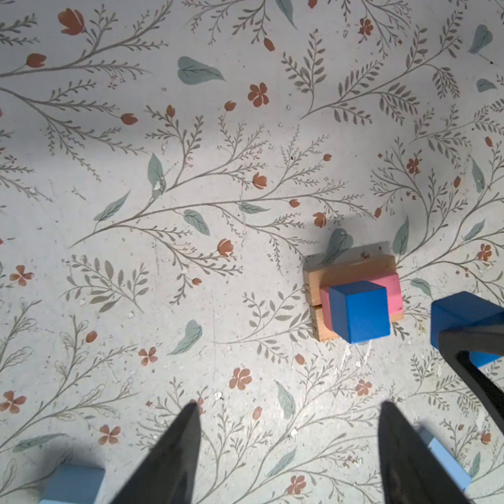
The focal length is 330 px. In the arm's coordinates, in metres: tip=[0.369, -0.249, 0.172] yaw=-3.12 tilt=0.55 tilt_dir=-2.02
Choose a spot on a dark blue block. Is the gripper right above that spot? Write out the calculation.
Dark blue block: at (357, 300)
Spot straight below the gripper: (229, 311)
Offset right in the picture ~ 0.074 m
Offset up in the picture ~ 0.014 m
Picture right, in the arm's axes = (cos(yaw), sin(yaw)) = (cos(-3.12), sin(-3.12)) = (-1.000, -0.022)
Picture up, in the arm's axes = (-sin(yaw), cos(yaw)) = (0.022, -1.000)
Move = offset right * picture right + offset up * picture up = 0.074 * (-1.000, -0.022) + 0.014 * (0.022, -1.000) = (-0.074, -0.016) m
Goal = tip + move = (0.369, -0.249) + (-0.074, -0.016) = (0.295, -0.265) m
Length of the move = sqrt((-0.074)**2 + (-0.016)**2) = 0.076 m
Lined up (within 0.02 m)? 0.076 >= 0.02, so no
